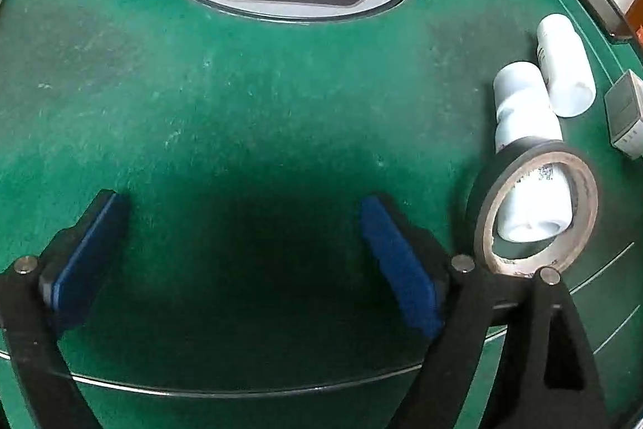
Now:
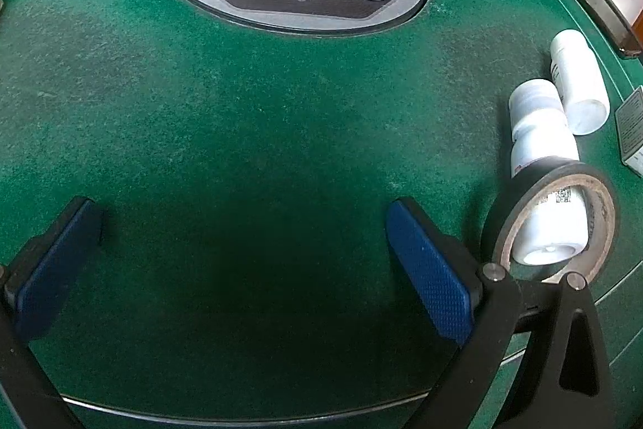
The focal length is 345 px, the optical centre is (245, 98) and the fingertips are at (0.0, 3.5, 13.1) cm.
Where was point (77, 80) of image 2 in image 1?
[76, 71]
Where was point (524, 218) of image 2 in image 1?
[505, 195]
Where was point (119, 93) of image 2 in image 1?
[117, 82]
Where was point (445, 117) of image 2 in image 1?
[430, 99]
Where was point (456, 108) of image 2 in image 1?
[441, 90]
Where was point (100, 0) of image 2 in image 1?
out of view
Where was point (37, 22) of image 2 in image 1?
[36, 17]
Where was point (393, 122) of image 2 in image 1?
[378, 104]
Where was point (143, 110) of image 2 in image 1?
[139, 97]
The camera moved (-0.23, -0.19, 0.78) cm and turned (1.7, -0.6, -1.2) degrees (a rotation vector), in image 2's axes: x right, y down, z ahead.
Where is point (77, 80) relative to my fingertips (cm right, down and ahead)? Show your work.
Same point in image 1: (76, 71)
Lens distortion: too large to triangulate
Depth by eye ≈ 15.0 cm
Right of the camera ≈ -8.0 cm
Down from the camera ≈ -0.8 cm
Offset = (right, down, depth) - fingertips = (-8.0, -0.8, 15.0) - (0.0, 3.5, 13.1) = (-8.0, -4.3, 1.9) cm
Between the fingers? no
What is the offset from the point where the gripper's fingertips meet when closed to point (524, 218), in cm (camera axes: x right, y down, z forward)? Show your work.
Same point in image 1: (505, 195)
Lens distortion: too large to triangulate
Depth by eye ≈ 8.1 cm
Right of the camera ≈ 9.3 cm
Down from the camera ≈ 4.0 cm
Offset = (right, down, depth) - fingertips = (9.3, 4.0, 8.1) - (0.0, 3.5, 13.1) = (9.3, 0.5, -5.0) cm
Between the fingers? no
